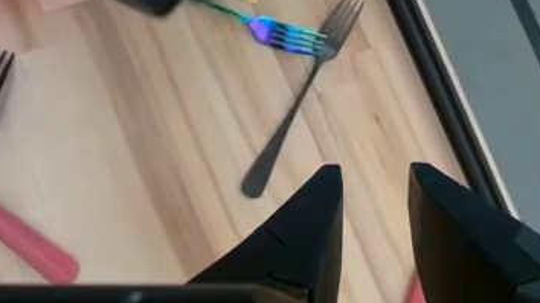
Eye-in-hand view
**Seen from the wrist camera, is moving the pink-red handle at x=57, y=267 toward the blue-handled fork at x=278, y=34 a move to the right or to the left?**
Right

**To get the pink-red handle at x=57, y=267 to the dark fork at x=342, y=19, which way does it have to go in the frame: down or up?**
Up

**If the pink-red handle at x=57, y=267 were slid to the blue-handled fork at x=278, y=34, which way would it move in the image, down or up?**
Up

**Given that the pink-red handle at x=57, y=267 won't move, must the dark fork at x=342, y=19 go left or right to reach it?**
Left

**i'm wondering: would 11 centimeters forward take the fingertips past the pink-red handle at x=57, y=267? True or false?**
False

